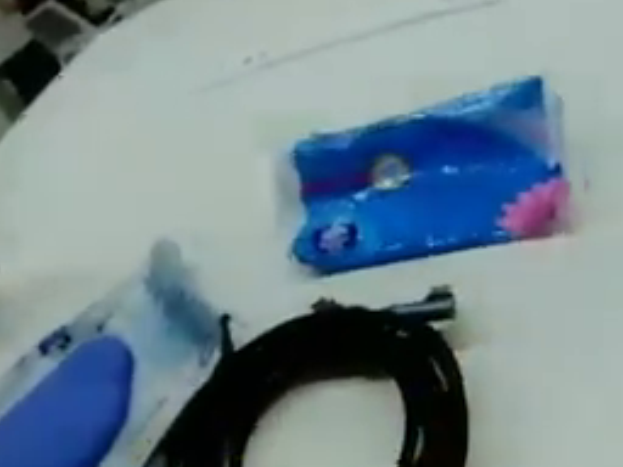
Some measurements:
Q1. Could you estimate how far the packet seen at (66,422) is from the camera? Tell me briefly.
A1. It's 209 millimetres away.

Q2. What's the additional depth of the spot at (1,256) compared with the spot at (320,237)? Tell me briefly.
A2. It's 161 millimetres deeper.

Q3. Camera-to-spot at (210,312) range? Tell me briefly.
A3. I'd say 195 millimetres.

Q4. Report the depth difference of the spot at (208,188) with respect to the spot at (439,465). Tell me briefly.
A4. The spot at (208,188) is farther by 195 millimetres.

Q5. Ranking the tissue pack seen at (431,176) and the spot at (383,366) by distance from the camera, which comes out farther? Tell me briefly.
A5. The tissue pack seen at (431,176) is more distant.

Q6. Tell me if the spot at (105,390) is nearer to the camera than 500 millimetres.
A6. Yes

